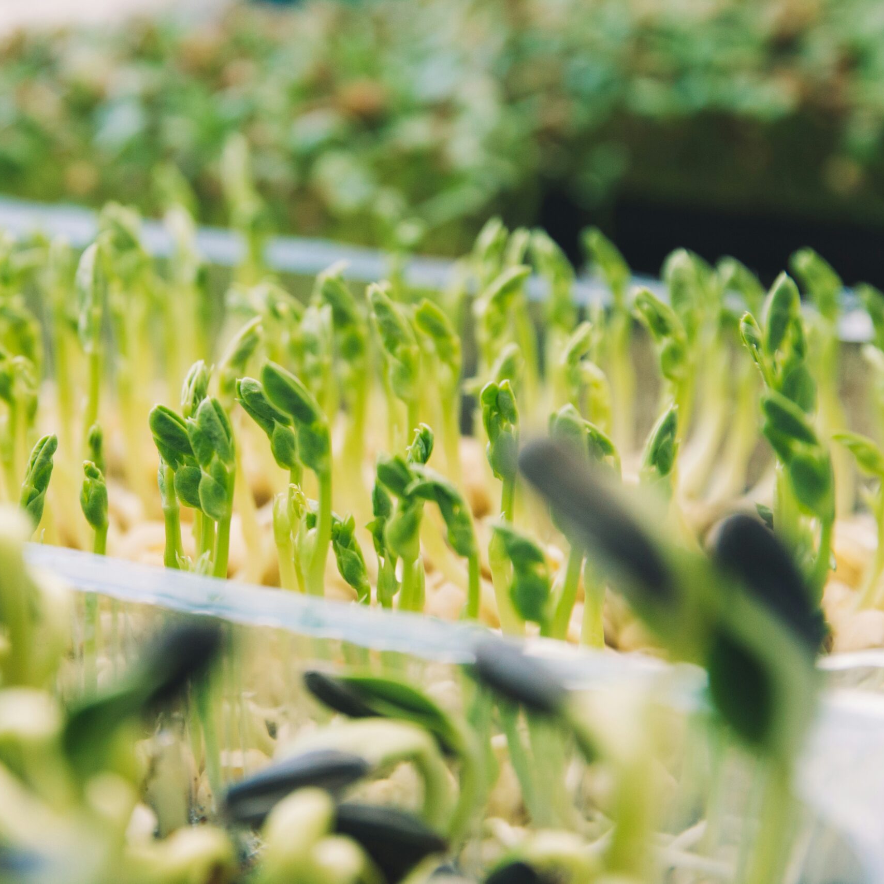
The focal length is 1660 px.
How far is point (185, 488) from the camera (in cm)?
19.4
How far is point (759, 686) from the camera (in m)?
0.126
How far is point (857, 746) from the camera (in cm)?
14.9
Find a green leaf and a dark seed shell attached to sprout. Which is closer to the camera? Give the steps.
Green leaf: pixel (387, 704), depth ≈ 14.7 cm
Dark seed shell attached to sprout: pixel (597, 518), depth ≈ 12.4 cm
Compare the depths: 12.4 < 14.7
Closer: dark seed shell attached to sprout
